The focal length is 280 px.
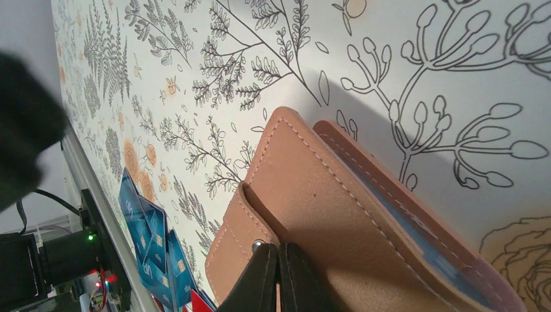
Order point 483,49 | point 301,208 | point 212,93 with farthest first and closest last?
point 212,93
point 301,208
point 483,49

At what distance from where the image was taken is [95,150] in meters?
0.370

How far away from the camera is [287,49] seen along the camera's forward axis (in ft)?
0.339

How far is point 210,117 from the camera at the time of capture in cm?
14.9

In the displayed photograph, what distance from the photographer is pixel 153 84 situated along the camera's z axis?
19.7cm

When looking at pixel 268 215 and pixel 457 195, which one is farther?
pixel 268 215

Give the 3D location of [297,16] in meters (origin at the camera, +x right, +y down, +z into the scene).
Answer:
(0.007, -0.050, 0.098)

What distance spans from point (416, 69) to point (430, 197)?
0.034 m

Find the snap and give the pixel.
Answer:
(258, 244)

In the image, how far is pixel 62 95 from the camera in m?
0.494

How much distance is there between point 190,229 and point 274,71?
0.431 ft

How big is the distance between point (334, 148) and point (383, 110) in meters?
0.019

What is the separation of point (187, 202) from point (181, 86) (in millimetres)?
76

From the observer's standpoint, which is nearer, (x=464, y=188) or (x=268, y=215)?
(x=464, y=188)

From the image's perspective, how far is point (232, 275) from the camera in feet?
0.392

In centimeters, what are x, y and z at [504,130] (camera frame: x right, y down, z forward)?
(5.1, -0.6, 6.2)

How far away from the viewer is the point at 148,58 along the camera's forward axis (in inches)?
7.71

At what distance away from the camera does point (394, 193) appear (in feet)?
0.257
